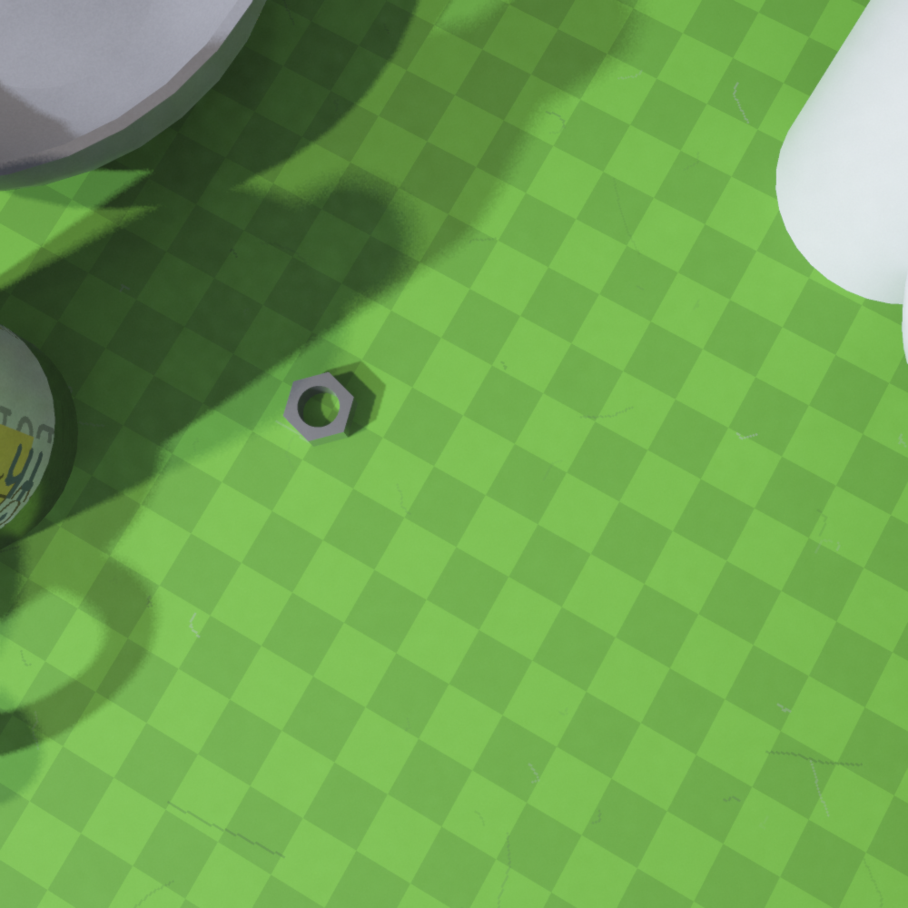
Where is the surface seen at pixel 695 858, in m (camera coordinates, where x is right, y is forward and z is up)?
(0.058, 0.250, -0.098)

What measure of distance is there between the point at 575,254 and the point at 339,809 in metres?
0.154

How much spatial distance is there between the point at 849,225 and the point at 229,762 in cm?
19.9

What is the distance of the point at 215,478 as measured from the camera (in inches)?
10.53

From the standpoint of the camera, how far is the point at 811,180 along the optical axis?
0.250 m

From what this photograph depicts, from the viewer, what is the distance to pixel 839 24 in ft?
0.924

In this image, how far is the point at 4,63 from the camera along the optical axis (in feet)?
0.928

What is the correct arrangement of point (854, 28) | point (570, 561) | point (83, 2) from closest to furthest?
point (854, 28)
point (570, 561)
point (83, 2)

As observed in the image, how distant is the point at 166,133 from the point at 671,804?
22.0 centimetres

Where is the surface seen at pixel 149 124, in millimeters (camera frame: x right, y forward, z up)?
(-70, 236, 75)

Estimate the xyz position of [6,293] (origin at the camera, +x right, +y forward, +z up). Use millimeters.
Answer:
(-120, 277, 43)

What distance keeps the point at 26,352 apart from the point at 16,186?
0.131 feet

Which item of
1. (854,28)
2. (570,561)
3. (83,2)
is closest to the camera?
(854,28)

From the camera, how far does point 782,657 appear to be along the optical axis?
256 mm

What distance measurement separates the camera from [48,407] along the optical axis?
0.253 meters

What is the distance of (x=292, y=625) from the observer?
10.28 inches

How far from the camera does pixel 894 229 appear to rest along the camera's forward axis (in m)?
0.232

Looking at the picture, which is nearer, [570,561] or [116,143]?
[116,143]

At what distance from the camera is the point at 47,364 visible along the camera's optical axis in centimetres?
26.6

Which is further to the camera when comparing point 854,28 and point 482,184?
point 482,184

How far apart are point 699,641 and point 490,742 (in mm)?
58

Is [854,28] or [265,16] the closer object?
[854,28]

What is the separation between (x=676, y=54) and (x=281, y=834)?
0.229 metres
